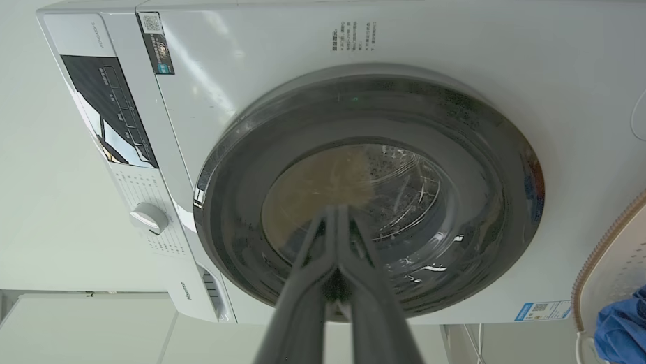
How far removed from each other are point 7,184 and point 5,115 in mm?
316

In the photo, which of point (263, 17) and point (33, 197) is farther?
point (33, 197)

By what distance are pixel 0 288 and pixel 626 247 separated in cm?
240.4

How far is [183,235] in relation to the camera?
56.1cm

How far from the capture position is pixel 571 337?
2.385 ft

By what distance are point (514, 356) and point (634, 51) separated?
930mm

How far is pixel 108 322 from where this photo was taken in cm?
133.3

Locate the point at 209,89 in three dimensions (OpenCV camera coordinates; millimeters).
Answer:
(-131, -106, 407)

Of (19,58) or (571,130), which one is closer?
(571,130)

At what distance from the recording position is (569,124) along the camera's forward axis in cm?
42.6

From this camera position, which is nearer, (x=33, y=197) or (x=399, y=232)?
(x=399, y=232)

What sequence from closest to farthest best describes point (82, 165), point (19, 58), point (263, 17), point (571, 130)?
point (263, 17) → point (571, 130) → point (19, 58) → point (82, 165)

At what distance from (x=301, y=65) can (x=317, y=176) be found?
0.170 meters

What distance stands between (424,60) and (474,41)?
0.054 metres

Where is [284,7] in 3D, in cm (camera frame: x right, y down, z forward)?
(-3.9, -17.5, 35.5)

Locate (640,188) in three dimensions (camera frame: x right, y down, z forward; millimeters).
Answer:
(468, 9, 486)

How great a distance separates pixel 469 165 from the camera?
0.425m

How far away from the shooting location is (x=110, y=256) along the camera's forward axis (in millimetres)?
1480

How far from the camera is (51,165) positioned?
3.929 ft

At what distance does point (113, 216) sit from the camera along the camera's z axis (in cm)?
134.0

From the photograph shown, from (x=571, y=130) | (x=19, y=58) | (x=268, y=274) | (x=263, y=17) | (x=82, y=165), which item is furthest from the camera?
(x=82, y=165)

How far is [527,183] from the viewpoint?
0.420 m

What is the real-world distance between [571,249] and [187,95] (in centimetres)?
63.6
